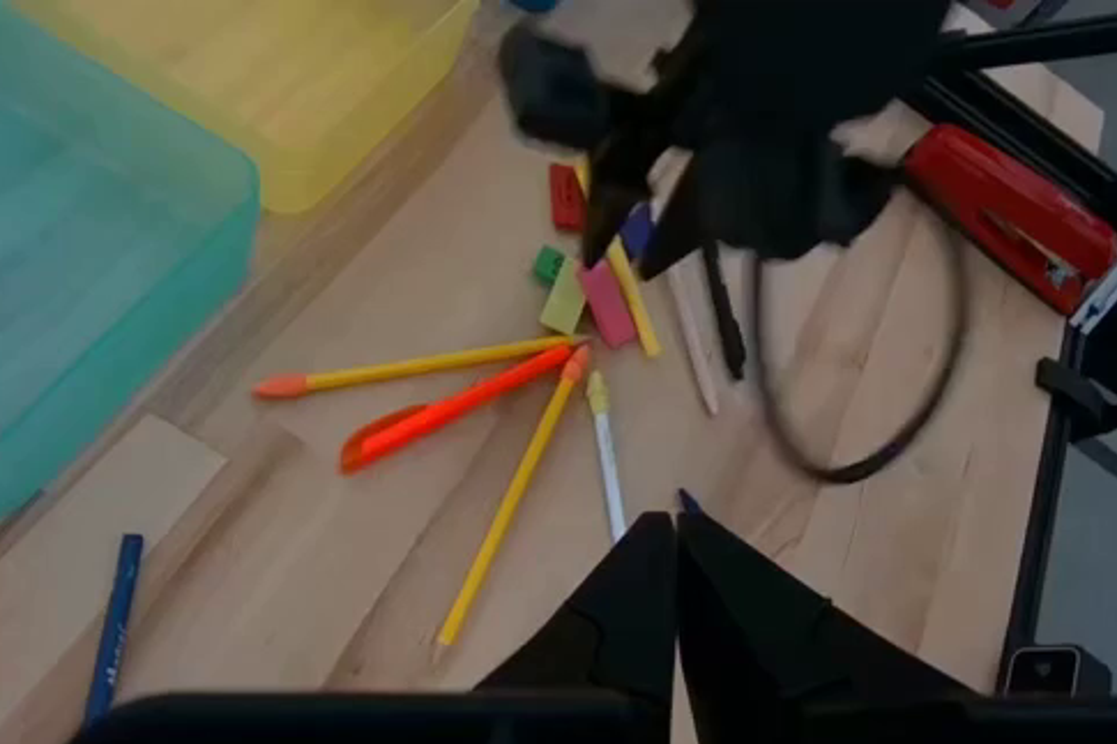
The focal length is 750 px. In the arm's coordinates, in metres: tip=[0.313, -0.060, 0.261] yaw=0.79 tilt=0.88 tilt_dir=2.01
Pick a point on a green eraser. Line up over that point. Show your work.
Green eraser: at (560, 312)
Going straight down, the gripper lands at: (411, 713)
Error right in the picture ≈ 0.056 m
Error up in the picture ≈ 0.218 m
Picture right, in the arm's axes = (cos(yaw), sin(yaw)) = (cos(0.79), sin(0.79)) = (0.704, 0.710)
Picture up, in the arm's axes = (-sin(yaw), cos(yaw)) = (-0.710, 0.704)
Move = error right · picture right + error up · picture up = 0.056 · (0.704, 0.710) + 0.218 · (-0.710, 0.704) = (-0.115, 0.193) m
New position = tip + move = (0.313, -0.060) + (-0.115, 0.193) = (0.198, 0.133) m
Length of the move = √((-0.115)² + 0.193²) = 0.225 m
Already lined up (within 0.02 m)? 0.225 ≥ 0.02, so no
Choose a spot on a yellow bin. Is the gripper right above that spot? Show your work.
Yellow bin: at (295, 72)
Going straight down, the gripper lands at: (411, 713)
Error right in the picture ≈ -0.110 m
Error up in the picture ≈ 0.341 m
Picture right, in the arm's axes = (cos(yaw), sin(yaw)) = (cos(0.79), sin(0.79)) = (0.704, 0.710)
Picture up, in the arm's axes = (-sin(yaw), cos(yaw)) = (-0.710, 0.704)
Move = error right · picture right + error up · picture up = -0.110 · (0.704, 0.710) + 0.341 · (-0.710, 0.704) = (-0.320, 0.162) m
New position = tip + move = (0.313, -0.060) + (-0.320, 0.162) = (-0.007, 0.102) m
Length of the move = √((-0.320)² + 0.162²) = 0.359 m
Lined up (within 0.02 m)? 0.359 ≥ 0.02, so no
